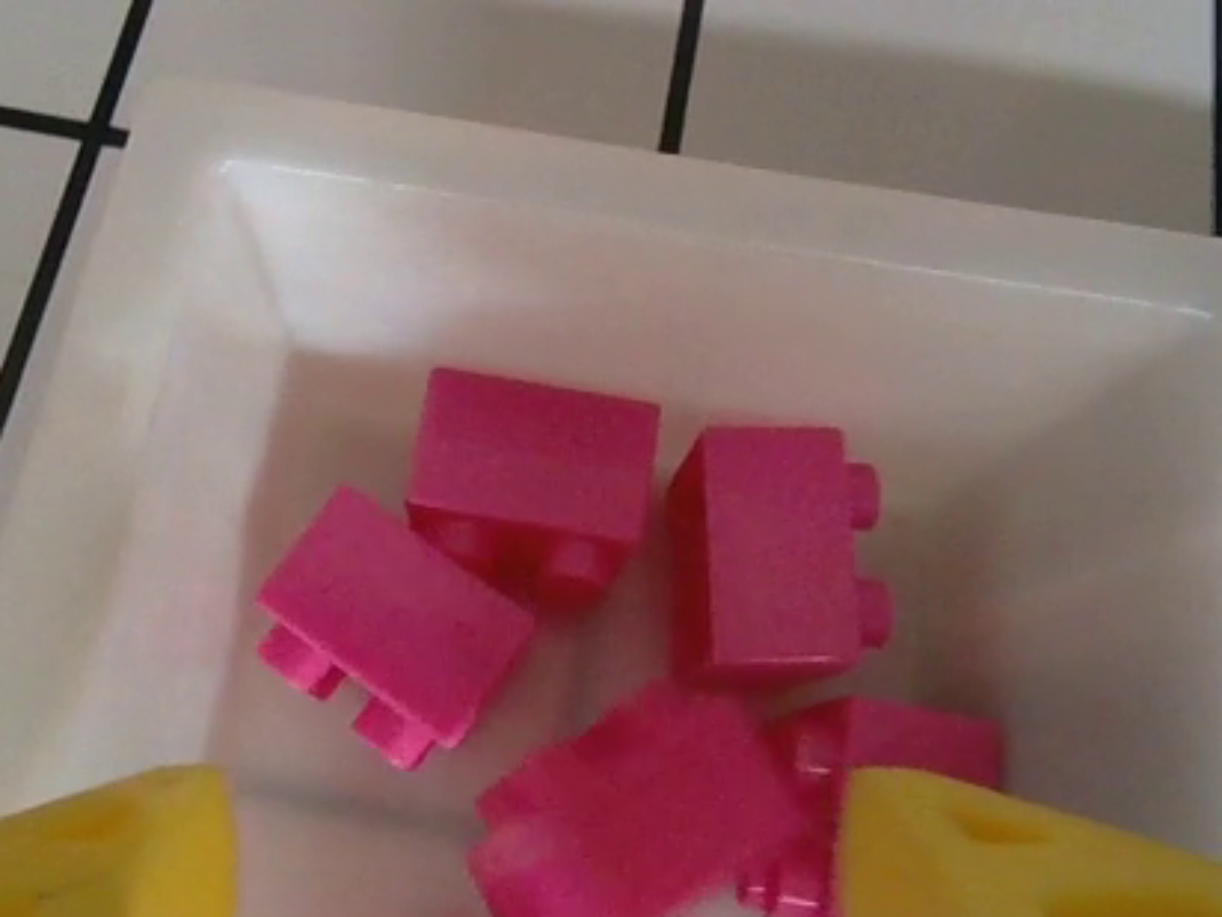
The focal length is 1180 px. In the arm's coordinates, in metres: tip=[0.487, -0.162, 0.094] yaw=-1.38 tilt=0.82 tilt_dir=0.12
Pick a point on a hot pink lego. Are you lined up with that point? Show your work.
Hot pink lego: pixel (769, 503)
Spot straight below the gripper: (499, 827)
Offset right in the picture: about 0.034 m
Offset up in the picture: about 0.040 m
Picture right, in the arm's axes = (cos(yaw), sin(yaw)) = (cos(-1.38), sin(-1.38)) = (0.190, -0.982)
Picture up, in the arm's axes = (-sin(yaw), cos(yaw)) = (0.982, 0.190)
Move = offset right * picture right + offset up * picture up = 0.034 * (0.190, -0.982) + 0.040 * (0.982, 0.190) = (0.046, -0.026) m
New position = tip + move = (0.487, -0.162) + (0.046, -0.026) = (0.533, -0.188) m
Distance to move = sqrt(0.046^2 + (-0.026)^2) = 0.053 m
Lined up (within 0.02 m)? 0.053 >= 0.02, so no
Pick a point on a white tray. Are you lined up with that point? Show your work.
White tray: pixel (1078, 399)
Spot straight below the gripper: (499, 827)
Offset right in the picture: about 0.063 m
Offset up in the picture: about 0.045 m
Picture right, in the arm's axes = (cos(yaw), sin(yaw)) = (cos(-1.38), sin(-1.38)) = (0.190, -0.982)
Picture up, in the arm's axes = (-sin(yaw), cos(yaw)) = (0.982, 0.190)
Move = offset right * picture right + offset up * picture up = 0.063 * (0.190, -0.982) + 0.045 * (0.982, 0.190) = (0.056, -0.053) m
New position = tip + move = (0.487, -0.162) + (0.056, -0.053) = (0.543, -0.215) m
Distance to move = sqrt(0.056^2 + (-0.053)^2) = 0.077 m
Lined up (within 0.02 m)? 0.077 >= 0.02, so no
